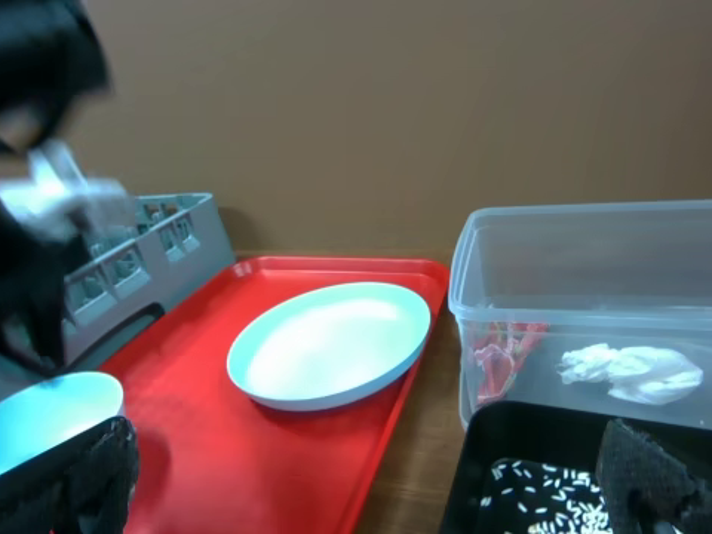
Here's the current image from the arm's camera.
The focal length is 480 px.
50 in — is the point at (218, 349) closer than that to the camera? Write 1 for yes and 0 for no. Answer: 1
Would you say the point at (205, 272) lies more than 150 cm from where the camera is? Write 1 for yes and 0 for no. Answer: 0
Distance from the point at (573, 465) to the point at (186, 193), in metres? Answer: 0.594 m
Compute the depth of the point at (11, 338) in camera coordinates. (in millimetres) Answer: 253 mm
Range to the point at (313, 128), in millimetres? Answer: 596 mm
